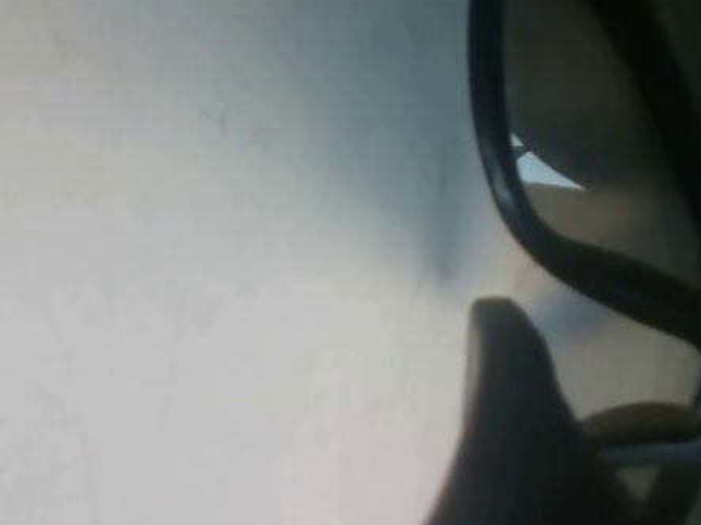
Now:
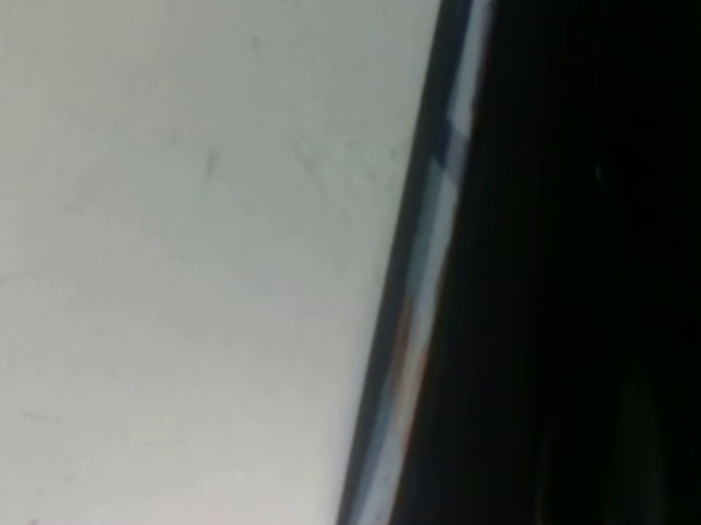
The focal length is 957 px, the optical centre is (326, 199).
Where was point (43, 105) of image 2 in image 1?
out of view
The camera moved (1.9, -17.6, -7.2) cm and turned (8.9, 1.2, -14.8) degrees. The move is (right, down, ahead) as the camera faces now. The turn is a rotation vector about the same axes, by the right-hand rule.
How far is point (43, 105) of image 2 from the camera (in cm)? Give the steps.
Match in image 1: out of view, so can't triangulate
Estimated depth: about 16.5 cm
